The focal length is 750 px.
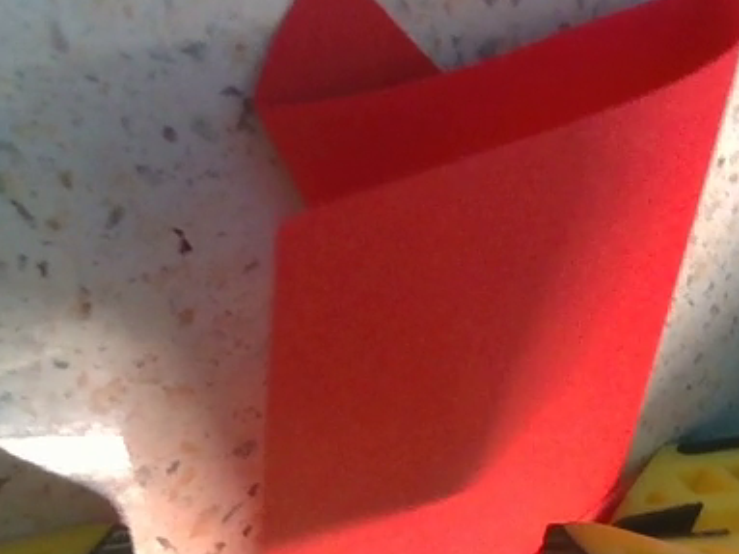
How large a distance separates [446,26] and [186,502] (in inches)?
2.69

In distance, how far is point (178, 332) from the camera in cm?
8.4

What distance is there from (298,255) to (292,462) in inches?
1.24

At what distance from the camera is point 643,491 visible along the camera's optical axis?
17.4cm

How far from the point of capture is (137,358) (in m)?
0.082

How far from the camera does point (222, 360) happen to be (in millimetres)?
90

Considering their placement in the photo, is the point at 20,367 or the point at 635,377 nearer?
the point at 20,367

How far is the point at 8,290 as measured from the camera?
7.0cm

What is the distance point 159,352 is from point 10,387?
0.64 inches

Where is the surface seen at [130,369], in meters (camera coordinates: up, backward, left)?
(-0.010, -0.082, 0.027)

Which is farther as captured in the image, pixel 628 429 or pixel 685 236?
pixel 628 429

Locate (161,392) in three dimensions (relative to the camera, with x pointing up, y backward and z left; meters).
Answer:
(-0.013, -0.086, 0.024)

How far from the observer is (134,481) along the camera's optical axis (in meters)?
0.088

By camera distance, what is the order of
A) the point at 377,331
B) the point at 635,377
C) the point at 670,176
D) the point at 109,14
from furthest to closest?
the point at 635,377 → the point at 670,176 → the point at 377,331 → the point at 109,14

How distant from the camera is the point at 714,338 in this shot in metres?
0.186

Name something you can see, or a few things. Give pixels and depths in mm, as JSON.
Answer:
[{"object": "red paper", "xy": [479, 321], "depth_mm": 108}]

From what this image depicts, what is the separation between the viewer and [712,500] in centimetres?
17.0

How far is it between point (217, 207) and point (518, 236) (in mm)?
43
